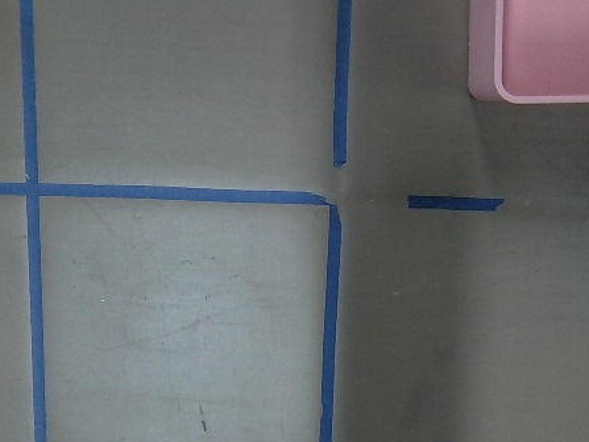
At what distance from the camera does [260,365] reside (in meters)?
0.499

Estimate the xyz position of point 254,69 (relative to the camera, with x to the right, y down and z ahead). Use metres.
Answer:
(-0.030, -0.115, 0.468)

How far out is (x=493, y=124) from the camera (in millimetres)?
468

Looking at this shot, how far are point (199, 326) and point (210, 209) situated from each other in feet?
0.317

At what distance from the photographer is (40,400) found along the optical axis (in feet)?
1.669

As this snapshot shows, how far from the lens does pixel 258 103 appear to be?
471 mm

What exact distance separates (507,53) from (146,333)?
0.356 m

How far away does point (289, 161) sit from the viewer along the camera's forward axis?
1.562ft

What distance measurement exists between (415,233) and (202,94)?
0.198 metres

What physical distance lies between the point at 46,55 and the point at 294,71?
0.619 ft

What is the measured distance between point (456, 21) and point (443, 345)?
9.92 inches

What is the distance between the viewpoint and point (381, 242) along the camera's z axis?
48.2 cm

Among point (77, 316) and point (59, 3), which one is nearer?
point (59, 3)

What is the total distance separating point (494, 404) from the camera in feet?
1.631

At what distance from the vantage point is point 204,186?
48.1cm

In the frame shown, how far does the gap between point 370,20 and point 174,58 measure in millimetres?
150

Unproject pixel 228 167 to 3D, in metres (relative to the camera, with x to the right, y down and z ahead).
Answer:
(-0.051, -0.041, 0.479)

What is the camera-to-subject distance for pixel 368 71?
46.5cm

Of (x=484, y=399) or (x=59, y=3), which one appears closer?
(x=59, y=3)

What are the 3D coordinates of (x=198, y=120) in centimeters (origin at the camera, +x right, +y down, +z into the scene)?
(-7.4, -7.7, 47.5)
